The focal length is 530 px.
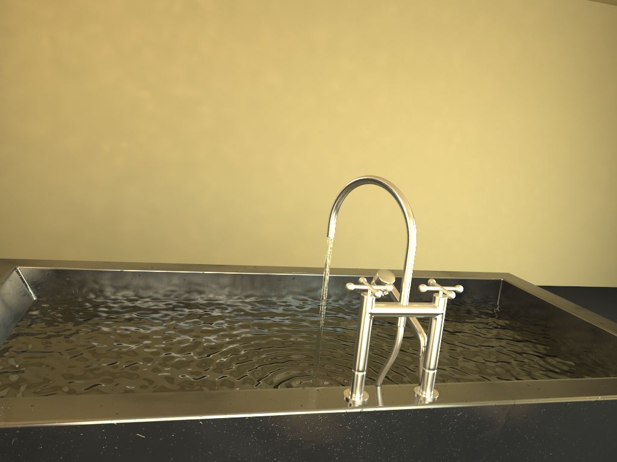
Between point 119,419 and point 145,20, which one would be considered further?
point 145,20

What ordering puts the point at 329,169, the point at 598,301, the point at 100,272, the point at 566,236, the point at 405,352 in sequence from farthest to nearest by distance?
the point at 566,236
the point at 598,301
the point at 329,169
the point at 100,272
the point at 405,352

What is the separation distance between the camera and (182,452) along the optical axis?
1002 millimetres

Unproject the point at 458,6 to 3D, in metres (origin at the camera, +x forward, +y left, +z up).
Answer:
(4.48, -1.26, 1.82)

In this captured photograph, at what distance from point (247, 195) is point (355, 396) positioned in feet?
11.0

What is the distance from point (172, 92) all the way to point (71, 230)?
130 centimetres

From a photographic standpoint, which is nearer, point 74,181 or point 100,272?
point 100,272

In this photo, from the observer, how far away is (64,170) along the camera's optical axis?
13.0ft

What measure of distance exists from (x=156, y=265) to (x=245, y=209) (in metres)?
2.43

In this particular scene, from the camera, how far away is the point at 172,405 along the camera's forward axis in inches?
40.2

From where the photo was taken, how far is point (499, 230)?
5.01 meters

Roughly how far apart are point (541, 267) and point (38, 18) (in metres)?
4.79

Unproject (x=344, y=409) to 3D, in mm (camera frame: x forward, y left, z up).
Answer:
(1072, -73, -375)

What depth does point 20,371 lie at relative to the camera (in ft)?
4.34

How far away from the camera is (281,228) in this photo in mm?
4471

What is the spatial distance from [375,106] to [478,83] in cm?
97

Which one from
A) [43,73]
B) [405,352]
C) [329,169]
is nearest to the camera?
[405,352]

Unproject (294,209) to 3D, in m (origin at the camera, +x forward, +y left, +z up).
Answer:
(4.47, 0.12, 0.11)

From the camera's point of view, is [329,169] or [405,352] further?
[329,169]

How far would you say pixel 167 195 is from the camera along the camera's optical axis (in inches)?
165

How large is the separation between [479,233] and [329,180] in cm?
156

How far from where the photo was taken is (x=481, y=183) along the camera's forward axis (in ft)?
15.9

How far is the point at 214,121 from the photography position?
4168mm
